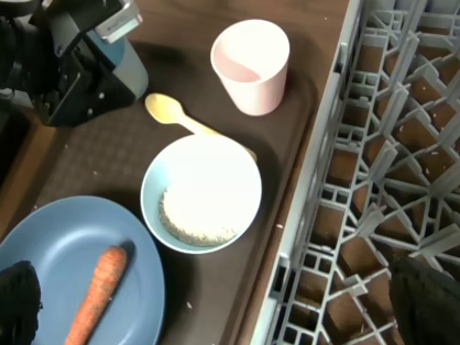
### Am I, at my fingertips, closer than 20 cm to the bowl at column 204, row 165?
No

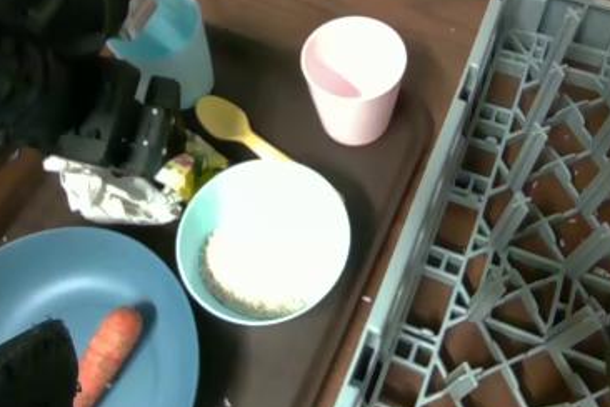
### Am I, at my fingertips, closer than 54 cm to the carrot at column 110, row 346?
Yes

